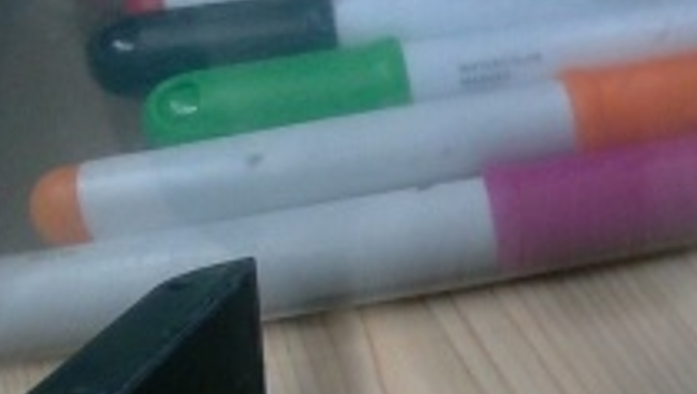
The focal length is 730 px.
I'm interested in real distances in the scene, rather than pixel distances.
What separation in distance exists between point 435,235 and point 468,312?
0.053 ft

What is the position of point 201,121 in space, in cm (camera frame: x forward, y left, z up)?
(10.7, 1.9, 1.0)

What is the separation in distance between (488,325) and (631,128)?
40 millimetres

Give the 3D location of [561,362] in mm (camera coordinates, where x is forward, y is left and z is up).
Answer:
(113, -35, -27)

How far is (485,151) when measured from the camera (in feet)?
0.373

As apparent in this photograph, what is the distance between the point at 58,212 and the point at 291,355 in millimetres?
41

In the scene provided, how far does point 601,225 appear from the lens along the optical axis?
11.3 centimetres

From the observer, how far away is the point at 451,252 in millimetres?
116

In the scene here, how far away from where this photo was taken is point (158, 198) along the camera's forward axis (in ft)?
0.337

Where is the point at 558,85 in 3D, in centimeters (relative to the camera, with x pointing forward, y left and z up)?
(11.0, -3.3, 1.7)

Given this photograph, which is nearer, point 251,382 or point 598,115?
point 251,382

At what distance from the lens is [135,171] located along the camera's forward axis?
0.344 ft

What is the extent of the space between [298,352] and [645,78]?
71mm

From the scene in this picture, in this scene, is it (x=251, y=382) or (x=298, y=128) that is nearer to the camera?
(x=251, y=382)

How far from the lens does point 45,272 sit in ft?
0.347

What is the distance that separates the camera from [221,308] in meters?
0.081

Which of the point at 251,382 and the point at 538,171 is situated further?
the point at 538,171

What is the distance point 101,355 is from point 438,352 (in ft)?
0.197

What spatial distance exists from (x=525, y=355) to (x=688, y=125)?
0.046 m

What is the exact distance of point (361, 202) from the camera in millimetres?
117

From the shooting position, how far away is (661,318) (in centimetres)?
11.4
